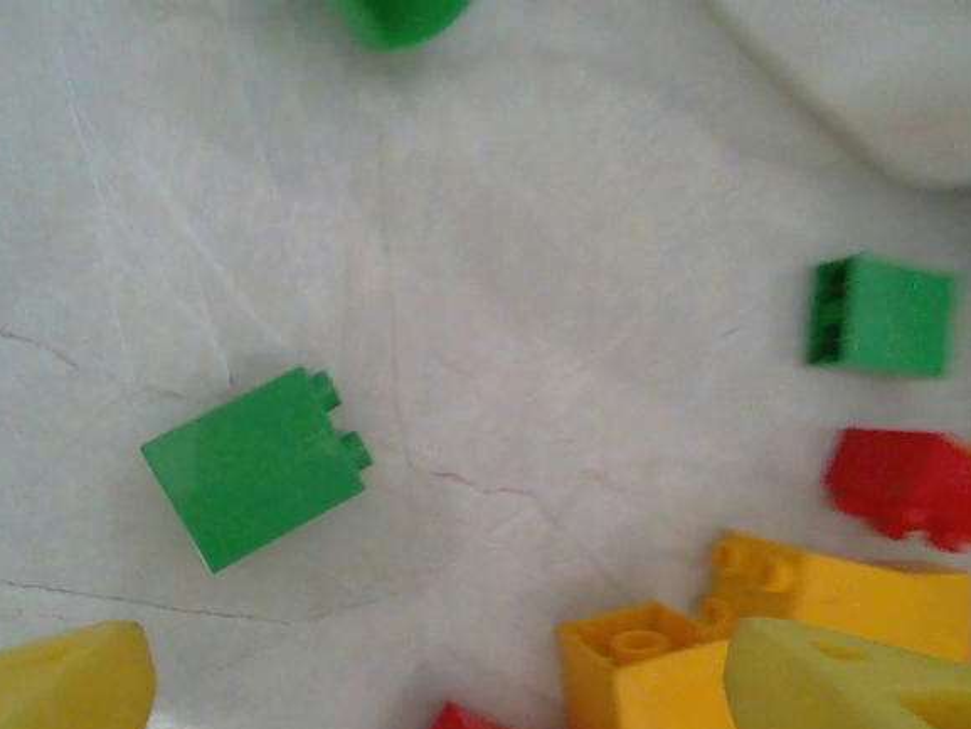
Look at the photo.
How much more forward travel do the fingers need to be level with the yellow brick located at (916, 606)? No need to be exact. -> 6 centimeters
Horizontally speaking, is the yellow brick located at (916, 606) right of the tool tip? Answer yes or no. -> yes
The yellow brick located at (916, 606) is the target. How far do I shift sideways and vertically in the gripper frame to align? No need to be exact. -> 12 centimeters right, 5 centimeters down
